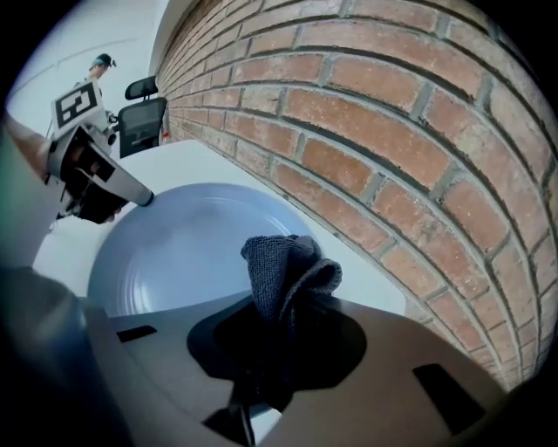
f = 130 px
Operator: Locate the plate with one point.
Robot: (175, 254)
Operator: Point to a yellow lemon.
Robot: not visible
